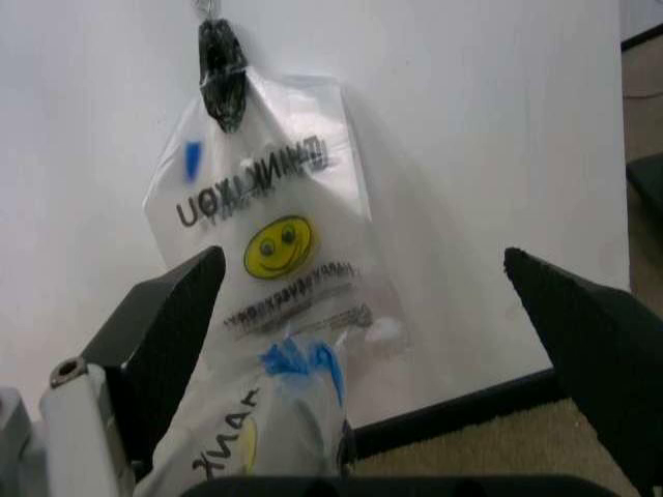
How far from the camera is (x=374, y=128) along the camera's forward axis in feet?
1.594

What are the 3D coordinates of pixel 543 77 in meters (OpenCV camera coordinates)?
(0.292, -0.179, 0.452)

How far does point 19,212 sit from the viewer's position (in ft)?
1.860

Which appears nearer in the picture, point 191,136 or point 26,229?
point 191,136

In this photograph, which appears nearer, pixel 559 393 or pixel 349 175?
pixel 349 175

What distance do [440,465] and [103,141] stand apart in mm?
681

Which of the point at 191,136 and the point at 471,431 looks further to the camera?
the point at 471,431

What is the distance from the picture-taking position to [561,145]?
0.474 meters

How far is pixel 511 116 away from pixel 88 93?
62.1 centimetres

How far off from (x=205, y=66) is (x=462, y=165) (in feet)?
1.240

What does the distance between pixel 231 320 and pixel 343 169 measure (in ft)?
0.800

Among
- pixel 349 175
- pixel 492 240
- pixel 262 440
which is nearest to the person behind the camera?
pixel 262 440

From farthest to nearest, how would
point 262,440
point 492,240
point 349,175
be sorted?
point 492,240, point 349,175, point 262,440

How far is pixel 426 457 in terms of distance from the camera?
1.962ft

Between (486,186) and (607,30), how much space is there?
0.204 m

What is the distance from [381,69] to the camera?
465 millimetres

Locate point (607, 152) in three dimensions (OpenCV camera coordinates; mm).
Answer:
(398, -107, 474)

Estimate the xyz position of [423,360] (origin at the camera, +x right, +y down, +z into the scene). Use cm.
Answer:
(16.5, 14.1, 58.3)

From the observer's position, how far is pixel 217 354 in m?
0.524

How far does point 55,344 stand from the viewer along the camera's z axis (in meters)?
0.637

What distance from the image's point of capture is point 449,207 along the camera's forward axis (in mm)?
510

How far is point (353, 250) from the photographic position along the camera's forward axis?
18.61 inches

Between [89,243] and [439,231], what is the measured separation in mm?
584
